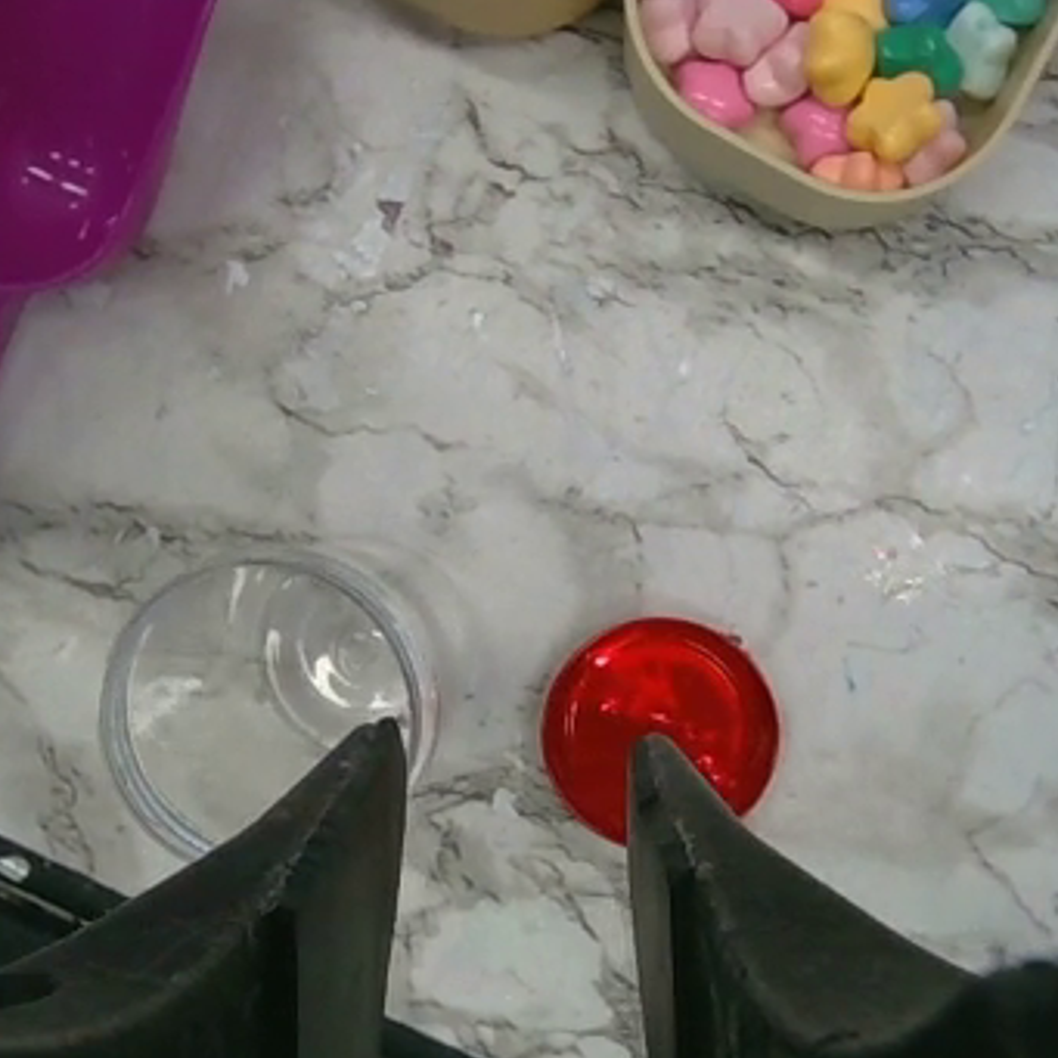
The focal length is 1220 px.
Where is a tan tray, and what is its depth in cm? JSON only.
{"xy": [730, 165], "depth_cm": 30.7}
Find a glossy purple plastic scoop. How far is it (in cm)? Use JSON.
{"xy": [48, 103], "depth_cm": 31.3}
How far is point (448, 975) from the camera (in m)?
0.35
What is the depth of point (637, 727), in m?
0.34
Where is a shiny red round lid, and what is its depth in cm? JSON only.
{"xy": [677, 677], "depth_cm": 33.9}
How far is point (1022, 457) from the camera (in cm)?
34.0
